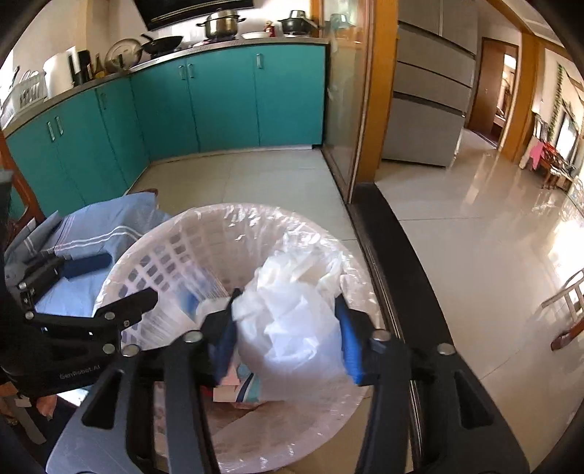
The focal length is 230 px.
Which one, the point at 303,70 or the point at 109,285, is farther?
the point at 303,70

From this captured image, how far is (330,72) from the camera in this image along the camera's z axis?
1068 millimetres

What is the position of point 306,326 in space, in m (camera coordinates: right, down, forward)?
(0.007, 0.038, 0.091)

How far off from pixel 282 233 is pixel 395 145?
137.1 cm

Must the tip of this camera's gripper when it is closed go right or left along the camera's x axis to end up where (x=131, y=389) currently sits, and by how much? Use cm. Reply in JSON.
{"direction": "left", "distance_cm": 5.0}

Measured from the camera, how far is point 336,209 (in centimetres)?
103.8

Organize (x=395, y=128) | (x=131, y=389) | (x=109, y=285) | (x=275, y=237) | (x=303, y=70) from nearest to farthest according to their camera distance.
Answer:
(x=131, y=389), (x=109, y=285), (x=275, y=237), (x=303, y=70), (x=395, y=128)

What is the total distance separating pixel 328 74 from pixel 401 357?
1479 millimetres

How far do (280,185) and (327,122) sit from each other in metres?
0.544

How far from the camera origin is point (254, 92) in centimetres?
116.1

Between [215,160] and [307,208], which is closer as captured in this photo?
[307,208]

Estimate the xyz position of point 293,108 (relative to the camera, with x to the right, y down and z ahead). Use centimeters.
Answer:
(2.3, -81.7, 126.1)

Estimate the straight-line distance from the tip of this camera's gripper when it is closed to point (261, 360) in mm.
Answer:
45

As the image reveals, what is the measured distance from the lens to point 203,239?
27.0cm

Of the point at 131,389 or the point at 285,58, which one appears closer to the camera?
the point at 131,389

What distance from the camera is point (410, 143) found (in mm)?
1263

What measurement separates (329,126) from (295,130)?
0.238 meters

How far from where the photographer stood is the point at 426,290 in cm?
70.0

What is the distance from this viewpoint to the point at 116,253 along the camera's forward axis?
26.2 centimetres

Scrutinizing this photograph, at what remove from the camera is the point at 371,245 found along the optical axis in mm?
859

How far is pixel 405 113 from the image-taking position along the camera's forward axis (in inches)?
43.69

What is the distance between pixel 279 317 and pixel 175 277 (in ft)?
0.729

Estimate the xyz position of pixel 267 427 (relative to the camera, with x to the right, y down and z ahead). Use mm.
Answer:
(-18, 153, 131)

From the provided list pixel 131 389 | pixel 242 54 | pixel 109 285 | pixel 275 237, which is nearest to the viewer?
pixel 131 389

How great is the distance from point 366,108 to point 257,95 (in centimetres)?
77.4

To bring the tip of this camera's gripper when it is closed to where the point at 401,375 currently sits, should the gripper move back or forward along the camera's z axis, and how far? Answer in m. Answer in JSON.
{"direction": "back", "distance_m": 0.074}

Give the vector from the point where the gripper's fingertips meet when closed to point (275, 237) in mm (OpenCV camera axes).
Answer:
(-19, -35, 142)
